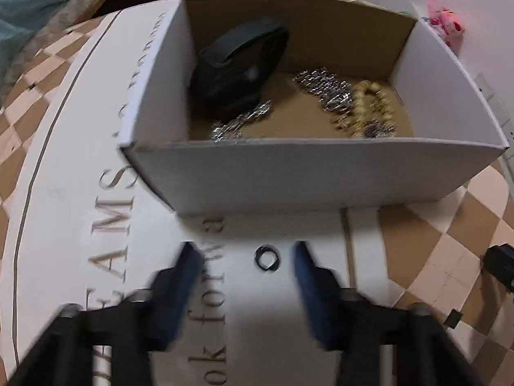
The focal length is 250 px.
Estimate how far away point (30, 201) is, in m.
0.14
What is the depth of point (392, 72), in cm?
17.4
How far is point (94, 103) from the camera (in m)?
0.18
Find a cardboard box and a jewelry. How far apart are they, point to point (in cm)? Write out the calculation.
Cardboard box: at (358, 39), depth ≈ 15.1 cm
Jewelry: at (222, 132), depth ≈ 15.7 cm
Gap across the image ≈ 12.4 cm
Depth gap = 15.7 - 15.1 = 0.6 cm
Straight-line distance = sqrt(gap across the image^2 + depth gap^2) = sqrt(12.4^2 + 0.6^2) = 12.4 cm
